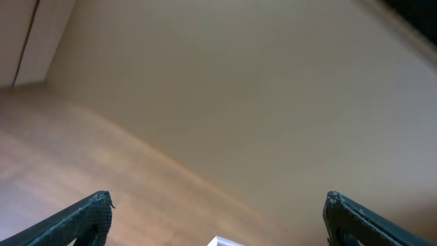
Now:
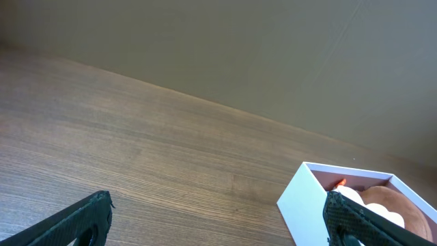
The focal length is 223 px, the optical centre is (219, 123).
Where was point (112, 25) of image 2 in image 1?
[128, 98]
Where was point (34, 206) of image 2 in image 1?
hidden
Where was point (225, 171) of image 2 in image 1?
[170, 228]
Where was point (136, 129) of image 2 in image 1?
[121, 183]
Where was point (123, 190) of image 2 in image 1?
hidden
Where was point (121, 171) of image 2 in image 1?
hidden
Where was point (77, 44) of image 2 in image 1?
[99, 101]
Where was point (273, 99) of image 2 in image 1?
[226, 177]
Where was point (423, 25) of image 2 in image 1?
[330, 160]
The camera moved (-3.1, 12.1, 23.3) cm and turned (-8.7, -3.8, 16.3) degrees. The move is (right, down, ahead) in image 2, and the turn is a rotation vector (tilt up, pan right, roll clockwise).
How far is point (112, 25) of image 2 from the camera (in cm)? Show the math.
Match in image 1: (128, 98)
Lens distortion: small
Without the rotation = (128, 98) rotated by (8.7, 3.8, -16.3) degrees = (135, 89)
Shift in y = 89 − 25 = 64 px
Pixels from centre = 89 − 123 = -34 px
Depth = (focal length × move down − pixels from centre × move ahead) / shift = (223 × 12.1 − (-34) × 23.3) / 64 = (2698.3 − (-792.2)) / 64 = 3490.5 / 64 = 54.5 cm
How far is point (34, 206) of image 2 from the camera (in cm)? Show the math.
Match in image 1: hidden, so can't triangulate
Depth ≈ 24.0 cm
